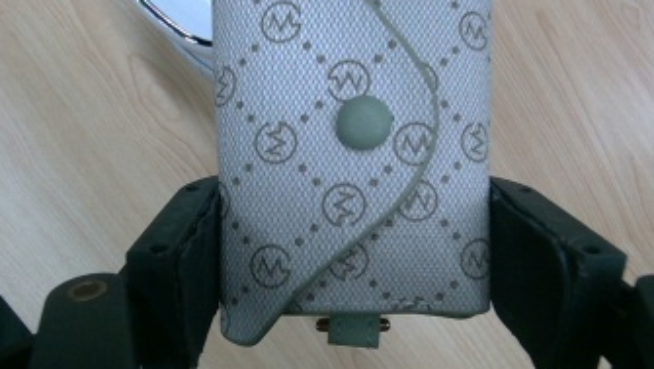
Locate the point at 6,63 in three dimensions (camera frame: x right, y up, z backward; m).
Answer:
(-0.173, 0.065, -0.222)

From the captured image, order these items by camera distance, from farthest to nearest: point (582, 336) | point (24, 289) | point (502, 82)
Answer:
point (502, 82), point (24, 289), point (582, 336)

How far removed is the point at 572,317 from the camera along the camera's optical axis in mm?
66

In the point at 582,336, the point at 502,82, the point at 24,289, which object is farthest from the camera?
the point at 502,82

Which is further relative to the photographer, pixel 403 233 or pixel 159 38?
pixel 159 38

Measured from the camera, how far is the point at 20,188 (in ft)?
0.736

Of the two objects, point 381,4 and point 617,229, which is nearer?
point 381,4

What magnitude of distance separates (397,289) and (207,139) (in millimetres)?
188

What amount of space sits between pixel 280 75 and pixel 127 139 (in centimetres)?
18.9

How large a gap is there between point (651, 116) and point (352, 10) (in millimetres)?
308

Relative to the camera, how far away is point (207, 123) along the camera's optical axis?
0.792 ft

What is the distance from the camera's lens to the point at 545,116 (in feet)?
0.917

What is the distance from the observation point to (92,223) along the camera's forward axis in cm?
23.1

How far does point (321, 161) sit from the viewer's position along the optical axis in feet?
0.248

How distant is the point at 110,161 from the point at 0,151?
56 mm

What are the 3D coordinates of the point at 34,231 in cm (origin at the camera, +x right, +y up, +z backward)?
(-16.0, -2.6, -22.6)

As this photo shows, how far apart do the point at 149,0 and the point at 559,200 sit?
0.266 meters

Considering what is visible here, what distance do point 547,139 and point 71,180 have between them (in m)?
0.291

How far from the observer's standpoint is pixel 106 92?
9.11 inches

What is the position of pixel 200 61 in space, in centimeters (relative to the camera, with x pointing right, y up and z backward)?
(-6.9, 6.7, -22.8)

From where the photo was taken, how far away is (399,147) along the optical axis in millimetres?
76

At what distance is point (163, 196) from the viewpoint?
0.780 feet
